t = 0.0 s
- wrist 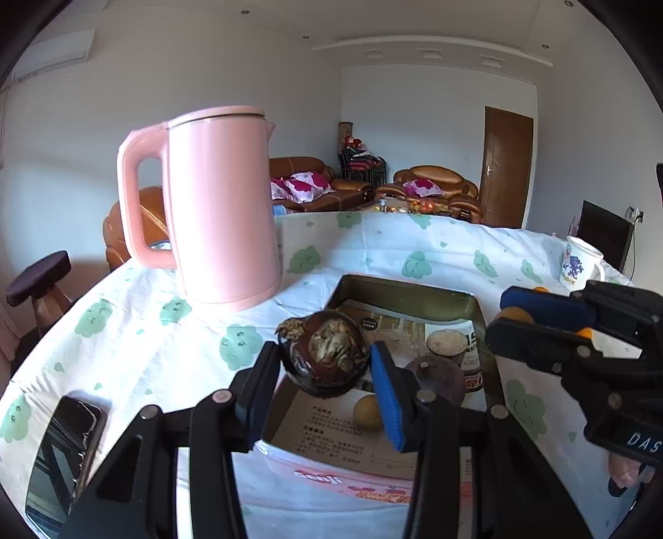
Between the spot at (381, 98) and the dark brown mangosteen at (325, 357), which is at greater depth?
the spot at (381, 98)

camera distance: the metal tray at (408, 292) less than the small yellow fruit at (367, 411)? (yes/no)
no

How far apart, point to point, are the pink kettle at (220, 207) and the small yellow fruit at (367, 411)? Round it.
22 cm

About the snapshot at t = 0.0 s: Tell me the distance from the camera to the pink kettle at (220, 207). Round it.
23 cm

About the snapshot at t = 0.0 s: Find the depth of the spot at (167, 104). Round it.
157 cm

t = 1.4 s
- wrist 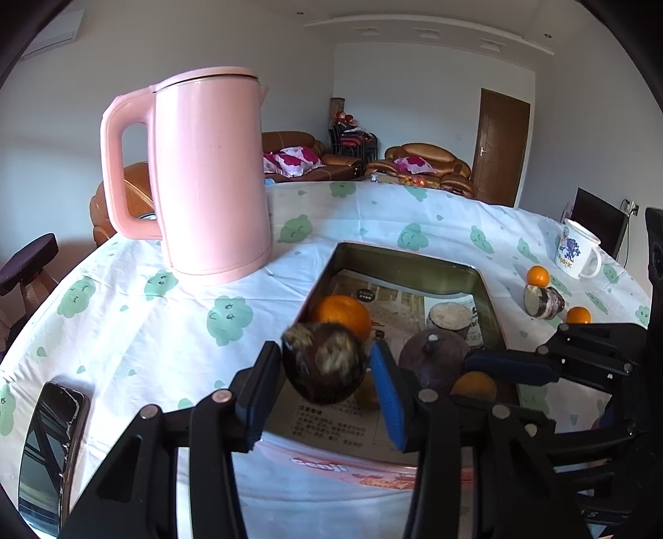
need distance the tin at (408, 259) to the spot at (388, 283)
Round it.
4 cm

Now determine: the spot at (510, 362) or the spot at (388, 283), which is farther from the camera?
the spot at (388, 283)

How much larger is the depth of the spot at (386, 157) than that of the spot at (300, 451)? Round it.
343 cm

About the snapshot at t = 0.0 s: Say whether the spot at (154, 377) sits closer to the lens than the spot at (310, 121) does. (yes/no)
yes

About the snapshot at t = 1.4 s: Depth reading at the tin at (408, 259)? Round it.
24 cm

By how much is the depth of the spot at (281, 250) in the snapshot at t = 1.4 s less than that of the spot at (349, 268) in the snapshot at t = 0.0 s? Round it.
5 cm

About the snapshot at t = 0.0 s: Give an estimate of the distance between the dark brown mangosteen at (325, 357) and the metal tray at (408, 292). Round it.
18 cm

